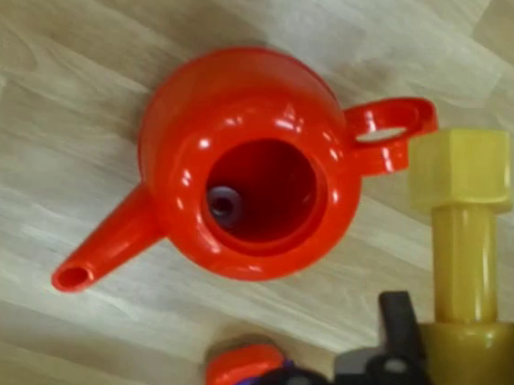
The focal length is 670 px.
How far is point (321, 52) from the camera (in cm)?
35.0
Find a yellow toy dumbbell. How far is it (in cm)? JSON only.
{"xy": [466, 263], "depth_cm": 16.2}
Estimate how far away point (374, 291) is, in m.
0.423
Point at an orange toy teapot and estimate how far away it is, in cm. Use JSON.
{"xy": [252, 91], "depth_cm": 28.3}
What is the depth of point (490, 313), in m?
0.163
